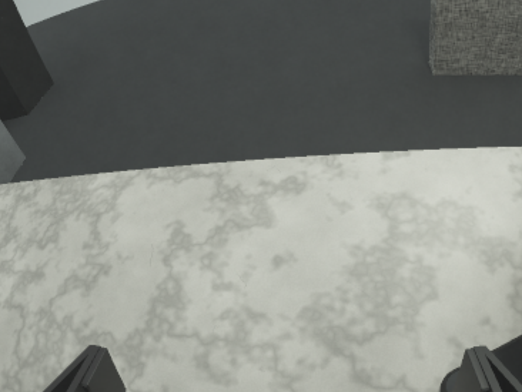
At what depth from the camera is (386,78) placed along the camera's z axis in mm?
1918

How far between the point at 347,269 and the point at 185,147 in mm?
1713

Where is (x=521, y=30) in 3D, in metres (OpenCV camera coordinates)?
(1.239, -0.820, 1.553)

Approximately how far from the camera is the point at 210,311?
0.754 ft

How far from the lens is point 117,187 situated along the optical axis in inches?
12.88

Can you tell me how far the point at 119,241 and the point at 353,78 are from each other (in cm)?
189.6

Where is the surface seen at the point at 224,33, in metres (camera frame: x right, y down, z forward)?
(-0.279, -1.144, 2.697)

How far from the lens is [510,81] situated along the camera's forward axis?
1.71 metres

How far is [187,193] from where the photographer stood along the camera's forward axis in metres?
0.30

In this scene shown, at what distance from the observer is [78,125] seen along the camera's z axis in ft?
7.53

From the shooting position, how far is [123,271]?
0.27m

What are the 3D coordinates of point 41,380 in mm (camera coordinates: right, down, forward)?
(-147, 117, 220)

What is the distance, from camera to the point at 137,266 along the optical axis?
0.27m

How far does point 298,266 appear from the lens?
0.24 metres
